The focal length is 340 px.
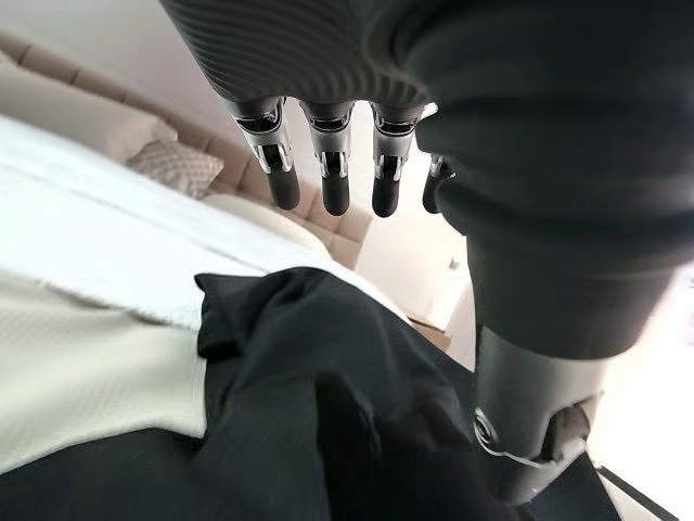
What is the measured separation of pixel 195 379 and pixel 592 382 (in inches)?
6.62

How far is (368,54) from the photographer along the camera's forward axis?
0.071 metres

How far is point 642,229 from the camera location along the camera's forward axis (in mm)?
48

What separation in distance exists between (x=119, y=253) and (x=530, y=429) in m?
0.331

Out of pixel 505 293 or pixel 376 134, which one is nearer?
pixel 505 293

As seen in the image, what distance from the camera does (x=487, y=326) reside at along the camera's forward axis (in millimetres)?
68

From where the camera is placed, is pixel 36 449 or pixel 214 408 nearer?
pixel 36 449

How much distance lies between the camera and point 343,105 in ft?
0.394

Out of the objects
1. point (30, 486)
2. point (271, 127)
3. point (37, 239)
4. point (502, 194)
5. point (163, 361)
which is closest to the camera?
point (502, 194)

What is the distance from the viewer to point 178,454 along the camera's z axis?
0.109m

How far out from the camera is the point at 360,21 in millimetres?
64

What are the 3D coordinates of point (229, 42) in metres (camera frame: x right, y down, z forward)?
(-0.029, -0.052, 0.074)

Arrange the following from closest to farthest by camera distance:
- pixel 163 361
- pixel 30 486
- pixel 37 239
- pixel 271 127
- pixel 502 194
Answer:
pixel 502 194, pixel 30 486, pixel 271 127, pixel 163 361, pixel 37 239

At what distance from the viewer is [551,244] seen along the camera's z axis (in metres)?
0.052

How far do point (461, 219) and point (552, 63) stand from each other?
0.026 meters

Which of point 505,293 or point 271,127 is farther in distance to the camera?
point 271,127

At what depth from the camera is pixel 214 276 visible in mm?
235

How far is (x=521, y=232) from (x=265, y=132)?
11.5cm

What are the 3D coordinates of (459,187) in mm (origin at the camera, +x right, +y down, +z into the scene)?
(19, -18, 64)

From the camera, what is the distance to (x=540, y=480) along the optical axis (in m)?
0.071

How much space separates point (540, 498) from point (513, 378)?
99 mm

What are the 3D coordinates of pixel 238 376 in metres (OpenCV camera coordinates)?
(-0.059, 0.046, 0.162)
